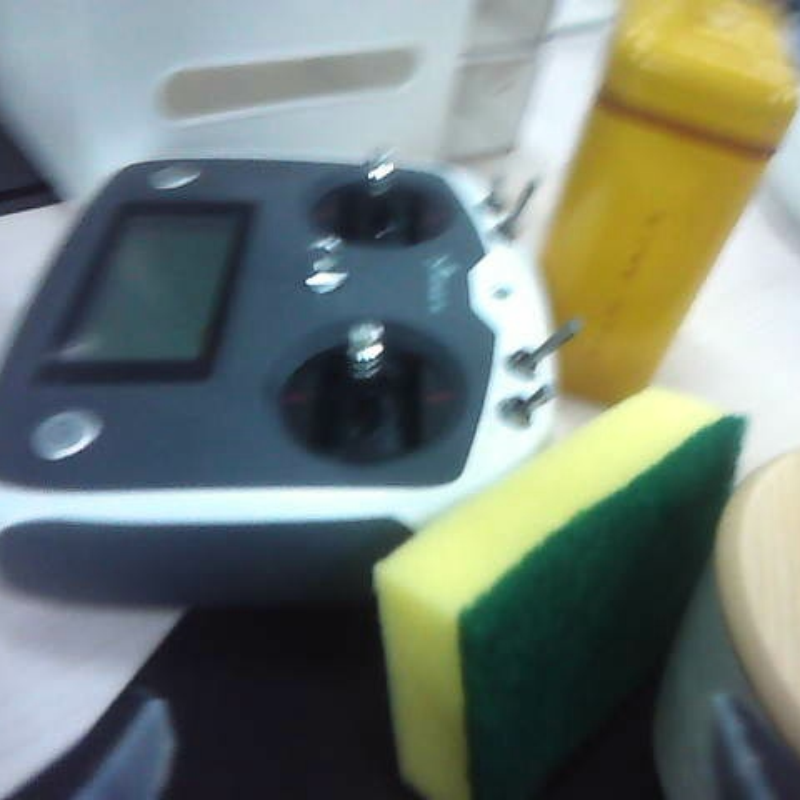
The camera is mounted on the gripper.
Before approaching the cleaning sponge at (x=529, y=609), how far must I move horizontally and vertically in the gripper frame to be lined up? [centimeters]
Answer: 1.3 cm to the right, 3.3 cm down
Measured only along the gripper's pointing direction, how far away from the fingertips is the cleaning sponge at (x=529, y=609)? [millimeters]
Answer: 50 mm
